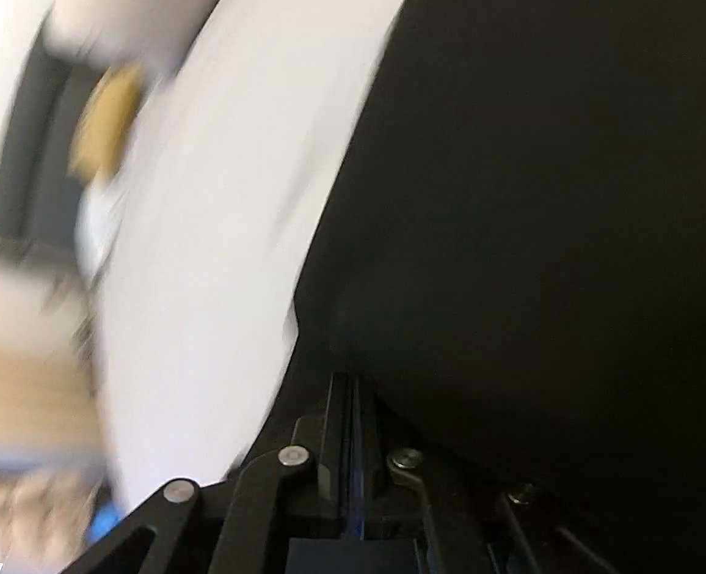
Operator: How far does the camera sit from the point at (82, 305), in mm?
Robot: Maybe 1687mm.
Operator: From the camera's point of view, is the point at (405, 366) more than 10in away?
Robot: no
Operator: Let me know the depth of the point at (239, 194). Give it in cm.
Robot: Depth: 23.6cm.
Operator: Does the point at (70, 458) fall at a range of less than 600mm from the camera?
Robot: no
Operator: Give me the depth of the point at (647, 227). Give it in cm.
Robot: Close to 6.7cm.
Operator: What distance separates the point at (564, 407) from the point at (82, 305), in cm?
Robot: Straight line: 224.1cm.
